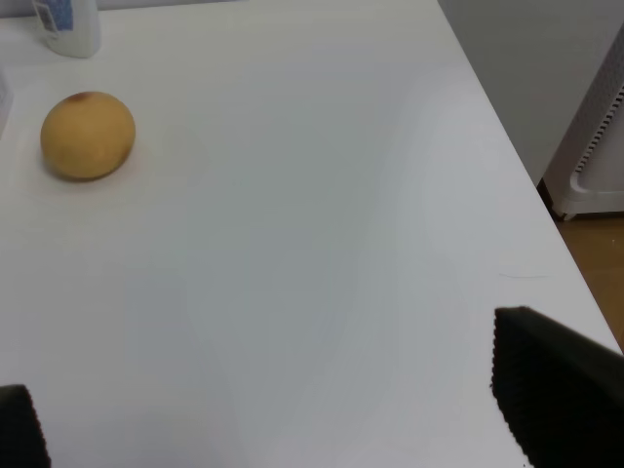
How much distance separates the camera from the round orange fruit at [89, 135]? 397 mm
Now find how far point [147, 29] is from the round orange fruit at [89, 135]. 188 mm
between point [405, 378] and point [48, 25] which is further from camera point [48, 25]
